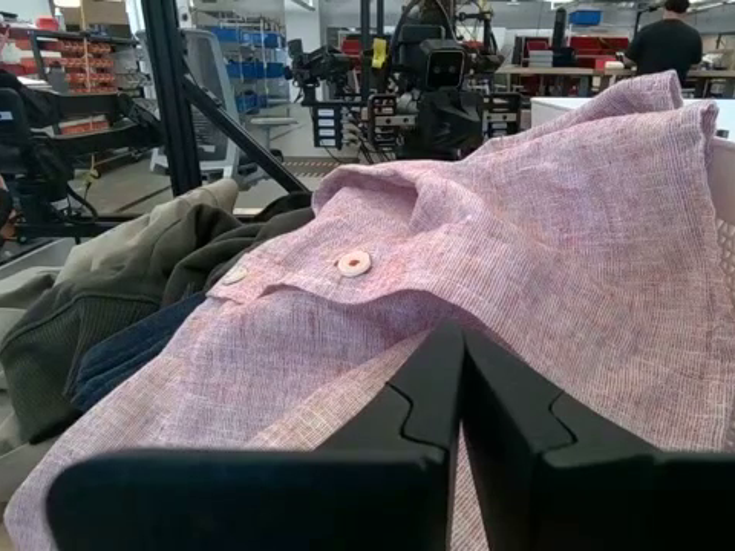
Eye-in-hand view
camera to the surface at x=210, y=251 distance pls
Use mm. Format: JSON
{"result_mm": 328}

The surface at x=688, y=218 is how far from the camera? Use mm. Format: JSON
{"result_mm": 155}

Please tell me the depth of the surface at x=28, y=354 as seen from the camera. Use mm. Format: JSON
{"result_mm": 311}

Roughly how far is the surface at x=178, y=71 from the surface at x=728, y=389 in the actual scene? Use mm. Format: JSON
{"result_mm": 685}

